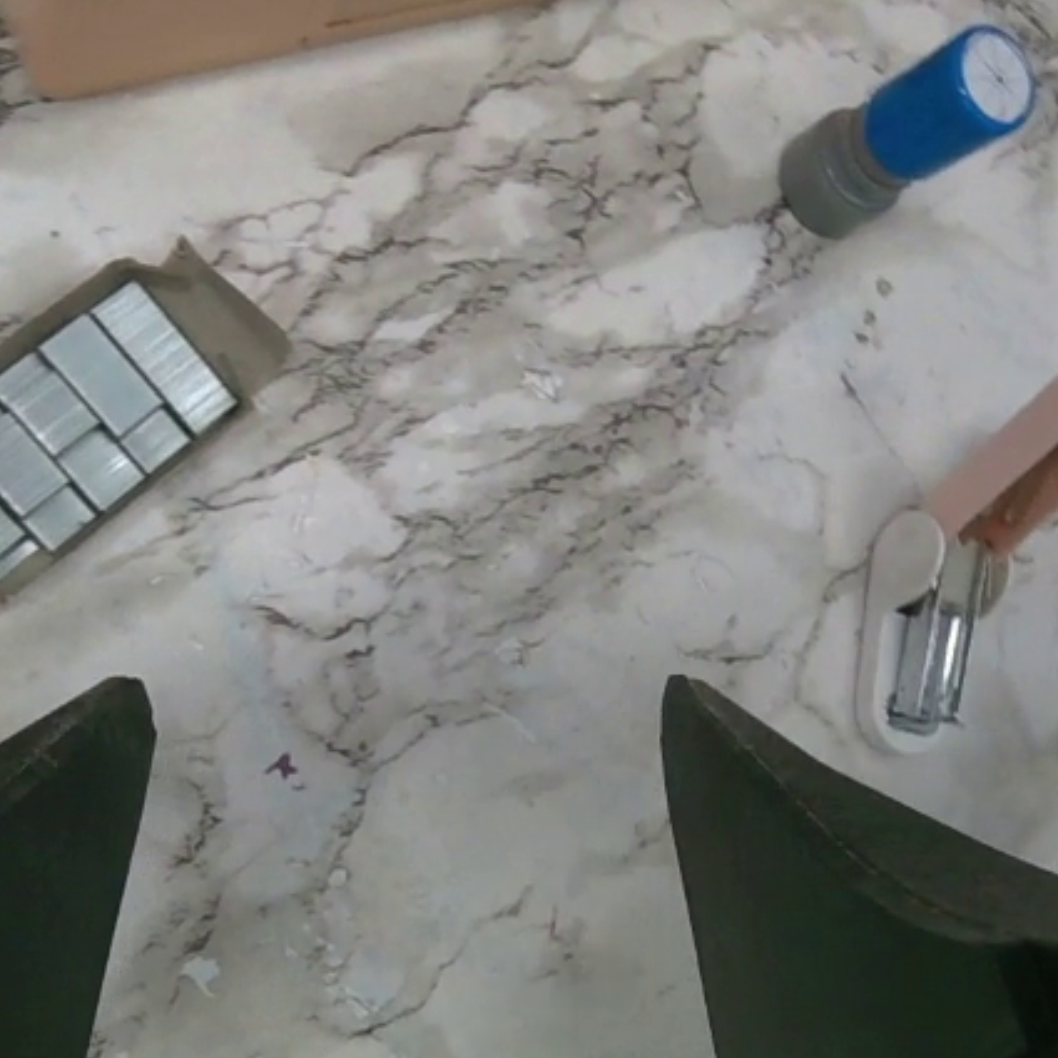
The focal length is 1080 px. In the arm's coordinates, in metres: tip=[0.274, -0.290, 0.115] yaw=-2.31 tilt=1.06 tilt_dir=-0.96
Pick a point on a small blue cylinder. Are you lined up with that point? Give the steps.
Small blue cylinder: at (947, 105)
Spot straight below the gripper: (255, 713)
Offset right in the image ≈ 0.149 m
Offset up in the image ≈ 0.144 m
Image right, in the arm's axes = (cos(yaw), sin(yaw)) = (cos(-2.31), sin(-2.31)) = (-0.674, -0.739)
Image up, in the arm's axes = (-sin(yaw), cos(yaw)) = (0.739, -0.674)
Move = offset right × image right + offset up × image up = 0.149 × (-0.674, -0.739) + 0.144 × (0.739, -0.674) = (0.006, -0.207) m
Target = tip + move = (0.274, -0.290) + (0.006, -0.207) = (0.280, -0.497) m
Distance to move = √(0.006² + (-0.207)²) = 0.207 m
Lined up (within 0.02 m)? 0.207 ≥ 0.02, so no
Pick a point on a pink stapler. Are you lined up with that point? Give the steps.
Pink stapler: at (939, 551)
Spot straight below the gripper: (255, 713)
Offset right in the image ≈ 0.175 m
Offset up in the image ≈ 0.043 m
Image right, in the arm's axes = (cos(yaw), sin(yaw)) = (cos(-2.31), sin(-2.31)) = (-0.674, -0.739)
Image up, in the arm's axes = (-sin(yaw), cos(yaw)) = (0.739, -0.674)
Move = offset right × image right + offset up × image up = 0.175 × (-0.674, -0.739) + 0.043 × (0.739, -0.674) = (-0.086, -0.158) m
Target = tip + move = (0.274, -0.290) + (-0.086, -0.158) = (0.188, -0.448) m
Distance to move = √((-0.086)² + (-0.158)²) = 0.180 m
Lined up (within 0.02 m)? 0.180 ≥ 0.02, so no
